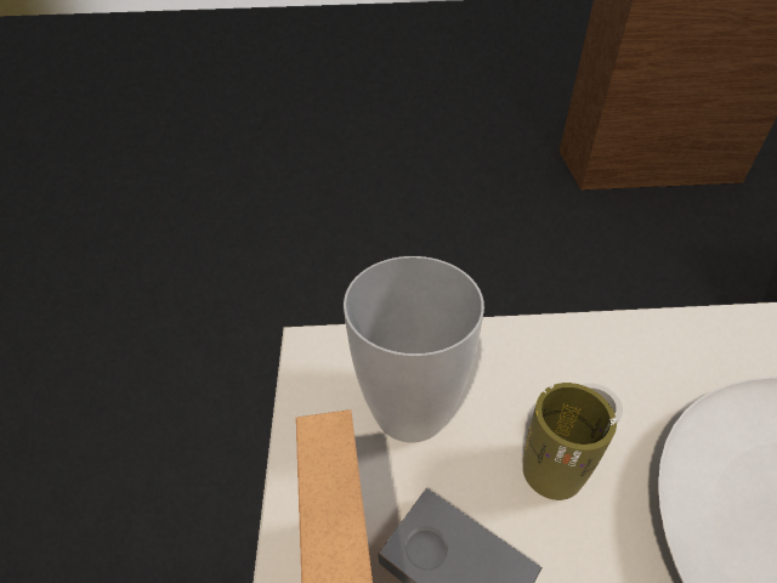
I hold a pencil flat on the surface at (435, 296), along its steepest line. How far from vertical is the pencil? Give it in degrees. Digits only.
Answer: 3
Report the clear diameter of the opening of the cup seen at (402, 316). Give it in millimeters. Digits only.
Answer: 90
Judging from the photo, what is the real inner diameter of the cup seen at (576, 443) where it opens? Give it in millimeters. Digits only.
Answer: 43
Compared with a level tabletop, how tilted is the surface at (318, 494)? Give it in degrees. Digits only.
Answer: 0
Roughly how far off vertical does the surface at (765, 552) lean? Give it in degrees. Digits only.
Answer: 90
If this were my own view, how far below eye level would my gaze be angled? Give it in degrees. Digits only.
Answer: 44
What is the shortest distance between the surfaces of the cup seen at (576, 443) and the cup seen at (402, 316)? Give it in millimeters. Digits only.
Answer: 48
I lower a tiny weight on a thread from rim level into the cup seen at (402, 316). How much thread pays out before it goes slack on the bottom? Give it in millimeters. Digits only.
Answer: 124
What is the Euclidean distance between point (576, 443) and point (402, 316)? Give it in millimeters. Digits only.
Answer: 159
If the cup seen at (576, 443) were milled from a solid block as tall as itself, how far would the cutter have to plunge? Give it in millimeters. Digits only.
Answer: 70
